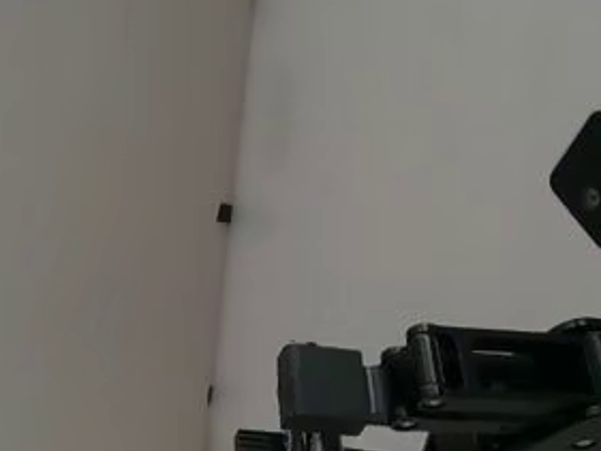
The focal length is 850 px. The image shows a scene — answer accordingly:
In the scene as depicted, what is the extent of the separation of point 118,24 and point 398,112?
0.290 metres

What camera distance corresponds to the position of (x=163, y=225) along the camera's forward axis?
719mm

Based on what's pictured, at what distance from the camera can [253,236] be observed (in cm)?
84.6

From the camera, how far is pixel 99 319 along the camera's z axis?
0.636 meters

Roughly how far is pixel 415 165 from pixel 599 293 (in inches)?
7.95

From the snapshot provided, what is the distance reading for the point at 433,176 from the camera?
78.9 centimetres

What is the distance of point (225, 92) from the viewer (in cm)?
80.9

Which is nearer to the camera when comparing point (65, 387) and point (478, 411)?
point (478, 411)

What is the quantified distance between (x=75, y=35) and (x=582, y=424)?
18.27 inches

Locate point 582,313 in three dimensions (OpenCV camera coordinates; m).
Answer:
(0.252, 0.079, 0.748)

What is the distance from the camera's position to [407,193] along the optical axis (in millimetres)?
797

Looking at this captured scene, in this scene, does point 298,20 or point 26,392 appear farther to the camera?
point 298,20

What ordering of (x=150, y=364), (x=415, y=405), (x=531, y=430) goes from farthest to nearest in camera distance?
(x=150, y=364)
(x=531, y=430)
(x=415, y=405)

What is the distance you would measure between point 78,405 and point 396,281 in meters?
0.325

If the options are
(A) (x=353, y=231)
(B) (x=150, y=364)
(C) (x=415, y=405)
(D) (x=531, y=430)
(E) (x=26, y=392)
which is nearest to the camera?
(C) (x=415, y=405)

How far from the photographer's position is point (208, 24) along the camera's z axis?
757 mm

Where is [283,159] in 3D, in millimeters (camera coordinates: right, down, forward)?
(-17, -64, 835)

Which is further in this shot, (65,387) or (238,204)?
(238,204)

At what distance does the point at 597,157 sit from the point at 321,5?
538 millimetres

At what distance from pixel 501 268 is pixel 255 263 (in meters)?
0.241

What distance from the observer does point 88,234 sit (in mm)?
609

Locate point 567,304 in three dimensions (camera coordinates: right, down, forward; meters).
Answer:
(0.239, 0.071, 0.752)

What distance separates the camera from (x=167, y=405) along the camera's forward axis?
77.0 cm
